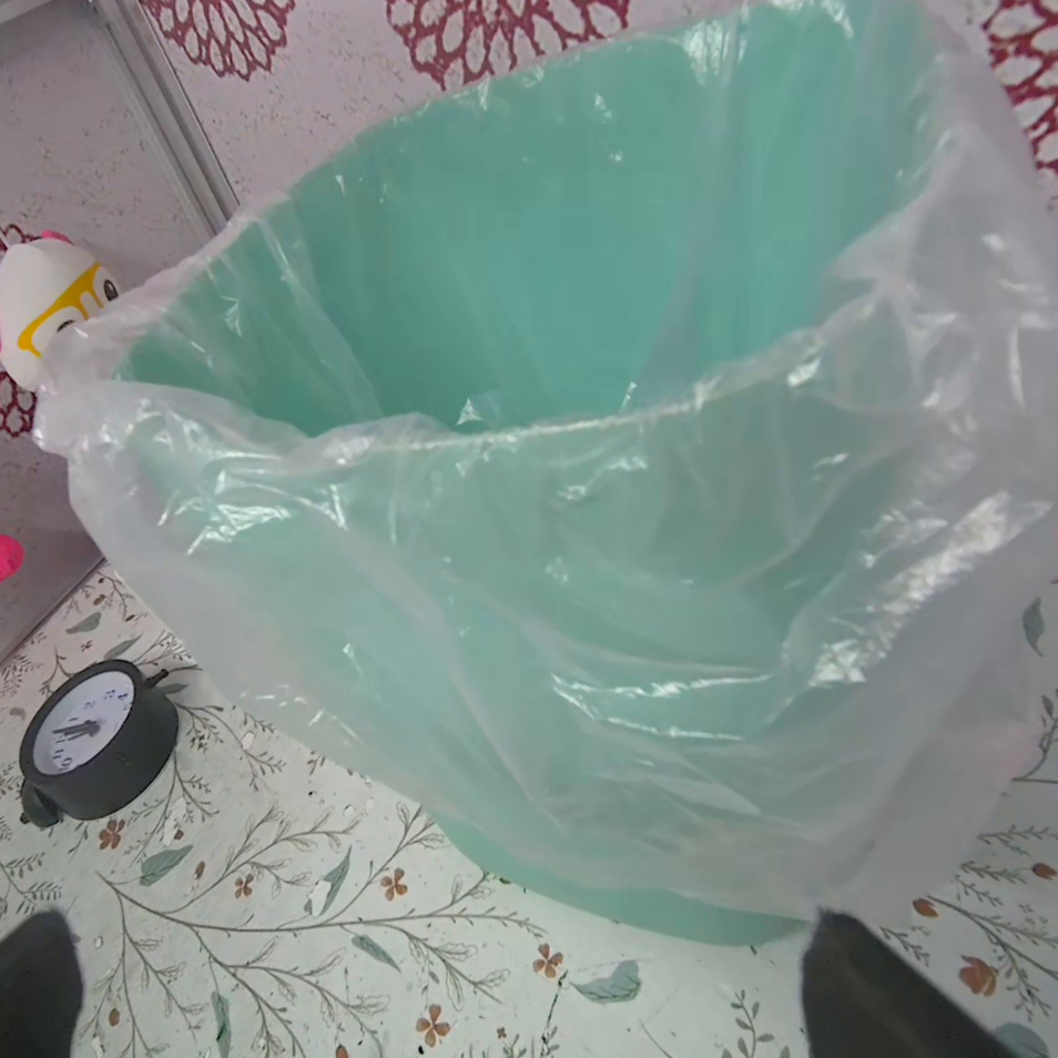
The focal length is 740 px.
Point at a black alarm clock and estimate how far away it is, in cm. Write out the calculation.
Pixel: (100, 738)
Edge pixels: (20, 753), (178, 727)
Size in the image = √((178 - 20)² + (753 - 727)²) = 160 px
Physical size ≈ 9.8 cm
Depth = focal length × physical size / size in the image = 740 × 9.8 / 160 = 45.3 cm
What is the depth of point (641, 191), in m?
0.289
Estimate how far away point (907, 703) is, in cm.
14.1
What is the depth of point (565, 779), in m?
0.177
